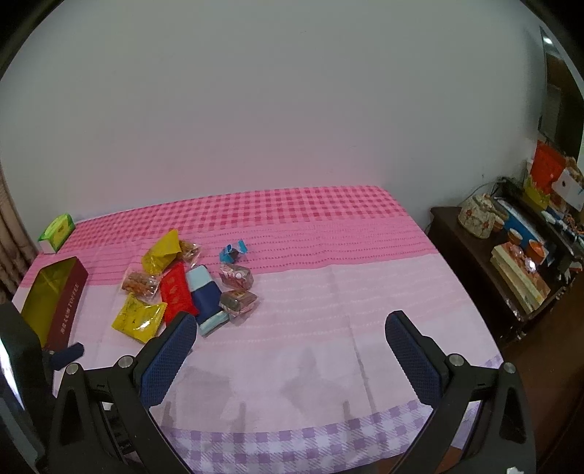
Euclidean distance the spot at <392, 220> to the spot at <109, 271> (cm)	64.3
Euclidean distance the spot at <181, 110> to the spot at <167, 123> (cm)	4.9
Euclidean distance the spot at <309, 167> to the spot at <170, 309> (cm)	46.4
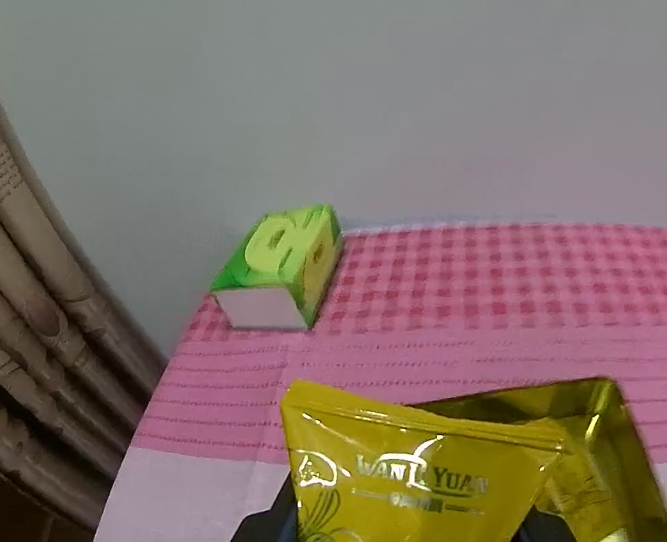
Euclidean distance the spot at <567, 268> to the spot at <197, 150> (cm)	45.8
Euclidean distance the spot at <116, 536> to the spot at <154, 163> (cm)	45.8
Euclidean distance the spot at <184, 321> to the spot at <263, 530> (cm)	74.1
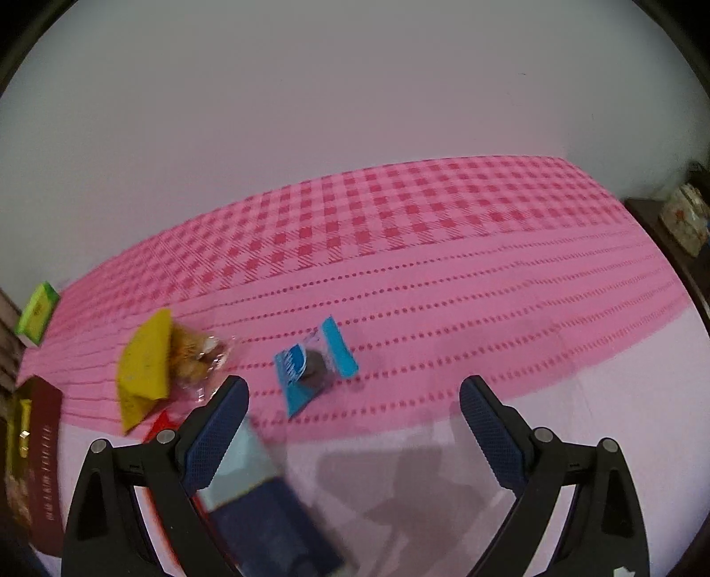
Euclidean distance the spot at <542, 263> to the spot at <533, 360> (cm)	9.1
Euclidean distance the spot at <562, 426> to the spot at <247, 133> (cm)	39.9
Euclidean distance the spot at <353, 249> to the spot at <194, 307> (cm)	15.3
